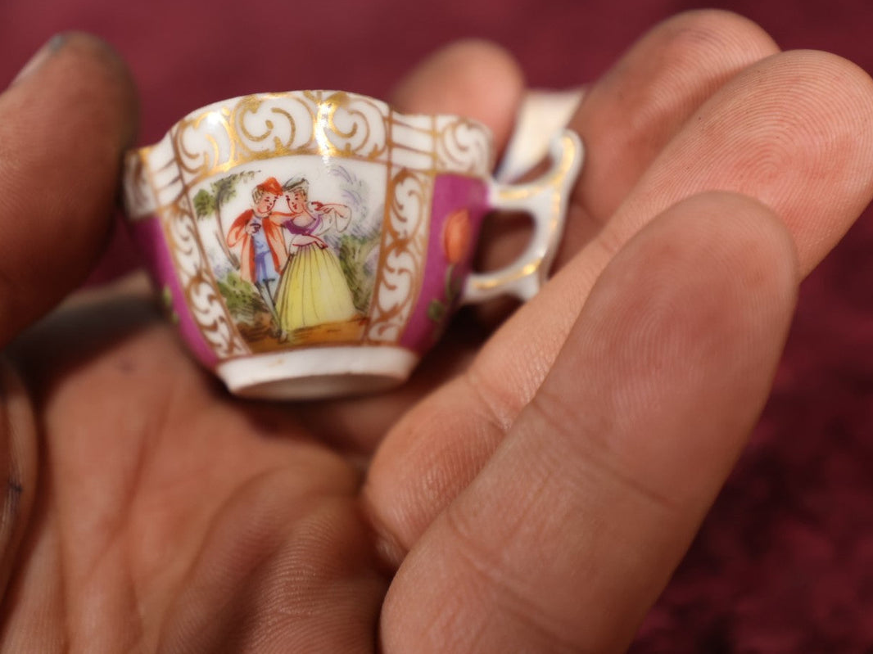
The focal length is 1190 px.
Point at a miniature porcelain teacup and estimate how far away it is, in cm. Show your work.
Position in the image: (327, 236)
Opposite edges: (142, 250), (564, 215)
Apparent size = √((564 − 142)² + (250 − 215)²) = 423 px
True size ≈ 4.6 cm
Distance = focal length × true size ÷ apparent size = 1190 × 4.6 ÷ 423 = 12.9 cm
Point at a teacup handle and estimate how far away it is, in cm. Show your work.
Position in the image: (545, 218)
Opposite edges: (487, 299), (574, 133)
Apparent size = √((574 − 487)² + (299 − 133)²) = 187 px
True size ≈ 2.2 cm
Distance = focal length × true size ÷ apparent size = 1190 × 2.2 ÷ 187 = 14.0 cm
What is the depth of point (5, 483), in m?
0.128
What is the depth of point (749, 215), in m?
0.103
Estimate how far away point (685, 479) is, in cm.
10.2
